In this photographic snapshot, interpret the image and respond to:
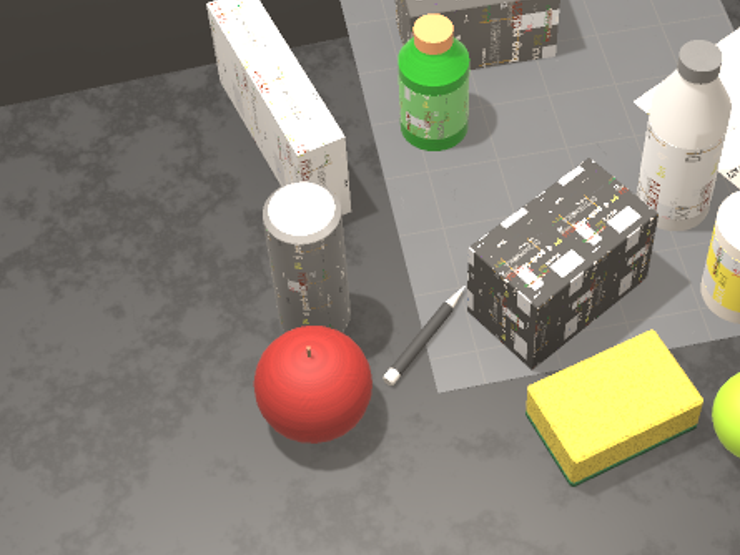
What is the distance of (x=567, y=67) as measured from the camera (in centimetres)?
128.7

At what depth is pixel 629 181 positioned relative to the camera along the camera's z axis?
47.88 inches

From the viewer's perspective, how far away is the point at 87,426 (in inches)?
43.83

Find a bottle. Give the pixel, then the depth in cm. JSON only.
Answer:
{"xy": [685, 138], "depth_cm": 109.6}

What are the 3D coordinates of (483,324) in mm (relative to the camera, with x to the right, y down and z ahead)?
(83, 35, 1144)

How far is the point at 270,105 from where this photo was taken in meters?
1.153

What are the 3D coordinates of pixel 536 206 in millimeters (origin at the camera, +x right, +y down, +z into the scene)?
(118, -50, 1103)

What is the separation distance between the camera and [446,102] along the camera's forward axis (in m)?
1.194

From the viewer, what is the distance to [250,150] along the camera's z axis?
1250 millimetres

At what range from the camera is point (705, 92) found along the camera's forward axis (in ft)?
3.527

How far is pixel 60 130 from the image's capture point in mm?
1269

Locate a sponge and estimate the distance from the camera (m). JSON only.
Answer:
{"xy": [612, 407], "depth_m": 1.059}
